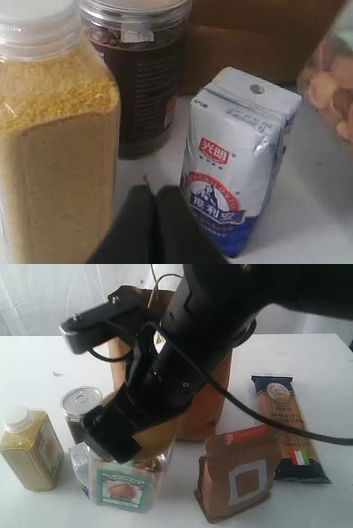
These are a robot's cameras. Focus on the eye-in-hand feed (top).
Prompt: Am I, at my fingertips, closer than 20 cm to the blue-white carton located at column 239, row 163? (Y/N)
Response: Y

